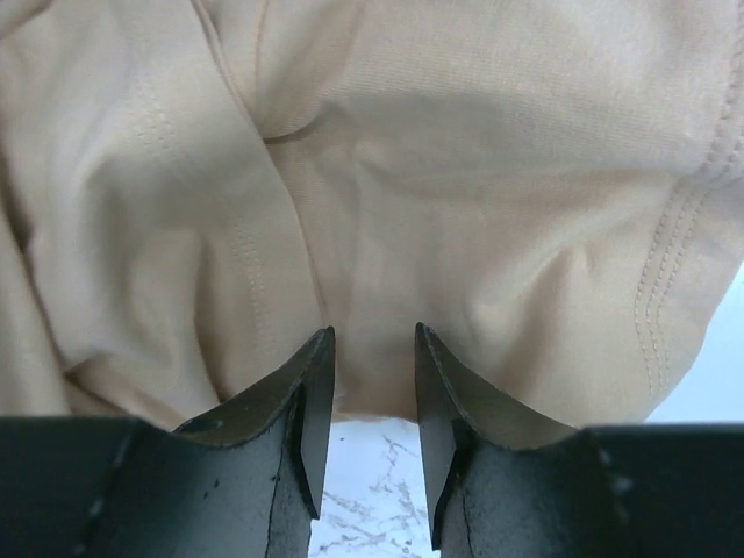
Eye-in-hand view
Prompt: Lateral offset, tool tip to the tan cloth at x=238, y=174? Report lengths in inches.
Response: It comes to 1.5 inches left.

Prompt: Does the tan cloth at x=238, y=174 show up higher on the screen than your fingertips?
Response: Yes.

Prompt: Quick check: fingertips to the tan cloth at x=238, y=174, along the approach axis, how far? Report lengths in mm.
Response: Roughly 22 millimetres.

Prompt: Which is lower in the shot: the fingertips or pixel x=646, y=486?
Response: Pixel x=646, y=486 is lower in the shot.

